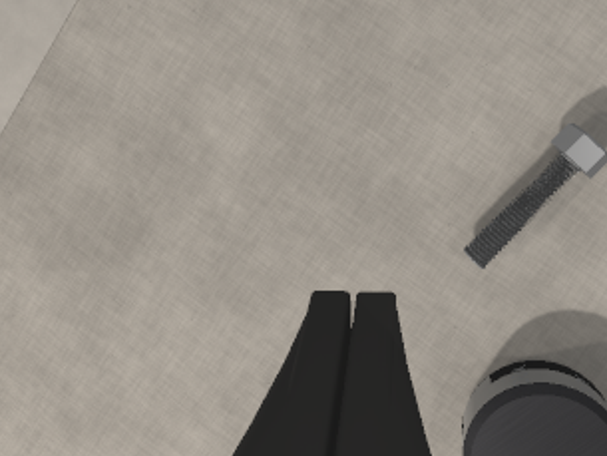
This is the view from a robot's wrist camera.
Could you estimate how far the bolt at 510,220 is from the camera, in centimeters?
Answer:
30.1 centimeters
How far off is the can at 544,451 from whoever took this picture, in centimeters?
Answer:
30.4 centimeters
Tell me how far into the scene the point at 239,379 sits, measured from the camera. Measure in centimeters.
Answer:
38.0 centimeters
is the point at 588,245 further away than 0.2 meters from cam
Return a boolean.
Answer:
true
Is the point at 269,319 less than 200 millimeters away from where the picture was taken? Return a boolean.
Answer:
false
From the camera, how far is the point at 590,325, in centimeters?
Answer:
31.8 centimeters
